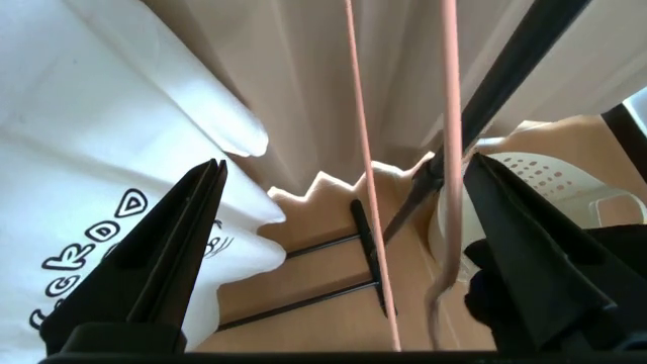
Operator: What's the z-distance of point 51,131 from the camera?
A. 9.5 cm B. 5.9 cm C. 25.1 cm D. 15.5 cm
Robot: C
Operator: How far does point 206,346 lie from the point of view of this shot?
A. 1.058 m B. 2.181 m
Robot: A
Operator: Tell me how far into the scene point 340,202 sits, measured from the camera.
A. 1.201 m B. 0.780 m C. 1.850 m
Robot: A
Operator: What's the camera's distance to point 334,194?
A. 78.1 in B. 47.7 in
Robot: B
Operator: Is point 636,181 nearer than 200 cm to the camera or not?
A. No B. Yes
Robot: B
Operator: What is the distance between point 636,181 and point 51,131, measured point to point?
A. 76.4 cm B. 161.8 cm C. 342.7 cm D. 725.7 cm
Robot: B
